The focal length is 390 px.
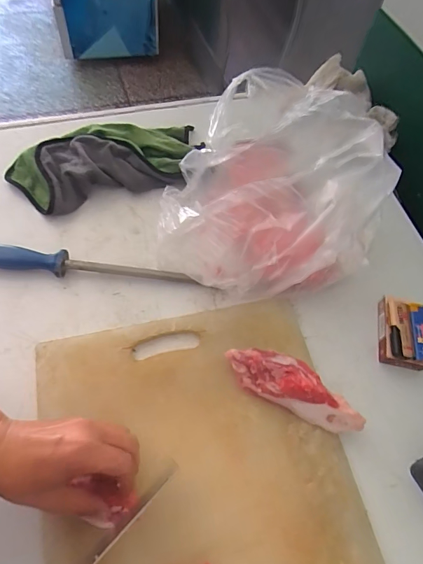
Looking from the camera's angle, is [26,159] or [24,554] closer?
[24,554]

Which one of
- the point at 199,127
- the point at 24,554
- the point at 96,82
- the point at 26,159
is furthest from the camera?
the point at 96,82

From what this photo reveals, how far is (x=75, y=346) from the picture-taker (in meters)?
0.473

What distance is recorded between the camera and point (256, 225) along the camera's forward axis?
18.40 inches

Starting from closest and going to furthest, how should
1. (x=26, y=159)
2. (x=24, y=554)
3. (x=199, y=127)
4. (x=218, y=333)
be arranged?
(x=24, y=554)
(x=218, y=333)
(x=26, y=159)
(x=199, y=127)

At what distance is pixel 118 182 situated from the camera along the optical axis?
23.59 inches

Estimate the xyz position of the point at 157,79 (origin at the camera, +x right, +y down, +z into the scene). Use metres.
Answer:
(-0.296, -1.120, 2.165)

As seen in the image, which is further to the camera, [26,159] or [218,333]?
[26,159]

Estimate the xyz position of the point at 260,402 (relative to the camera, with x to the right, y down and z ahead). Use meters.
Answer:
(0.058, 0.142, 0.464)

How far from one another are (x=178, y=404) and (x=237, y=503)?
12.0cm

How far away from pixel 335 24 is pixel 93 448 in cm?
147.9

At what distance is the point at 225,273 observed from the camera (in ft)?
1.656

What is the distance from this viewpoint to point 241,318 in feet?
1.701

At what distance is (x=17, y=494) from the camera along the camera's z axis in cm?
33.3

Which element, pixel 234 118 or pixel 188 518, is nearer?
pixel 188 518

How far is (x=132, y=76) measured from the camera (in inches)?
82.54

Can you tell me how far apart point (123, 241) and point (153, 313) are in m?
0.123

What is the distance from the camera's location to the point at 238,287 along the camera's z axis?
1.678 ft

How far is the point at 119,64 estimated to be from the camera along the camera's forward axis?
2064 mm

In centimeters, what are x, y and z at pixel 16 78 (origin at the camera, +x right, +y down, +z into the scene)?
(-97.9, -102.1, 196.7)

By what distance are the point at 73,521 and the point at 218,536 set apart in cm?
14.8

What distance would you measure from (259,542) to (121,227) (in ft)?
1.414

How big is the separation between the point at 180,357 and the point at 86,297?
152mm
